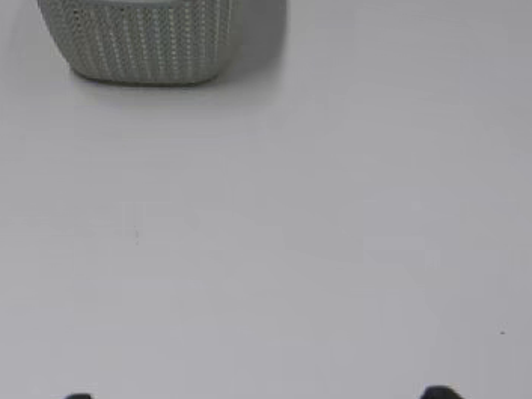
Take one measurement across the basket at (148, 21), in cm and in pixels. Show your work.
Real size ≈ 12.7 cm
Edge pixels: (45, 22), (238, 22)
Size in the image = 238 - 45 = 193 px
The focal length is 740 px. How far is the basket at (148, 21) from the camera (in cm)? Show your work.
Distance from the camera = focal length * real size / size in the image = 740 * 12.7 / 193 = 48.7 cm
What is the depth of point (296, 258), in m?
0.43
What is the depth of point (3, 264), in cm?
42.4
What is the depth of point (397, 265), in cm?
42.8
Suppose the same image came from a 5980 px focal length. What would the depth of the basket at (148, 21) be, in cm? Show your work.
Distance from the camera = focal length * real size / size in the image = 5980 * 12.7 / 193 = 393.5 cm
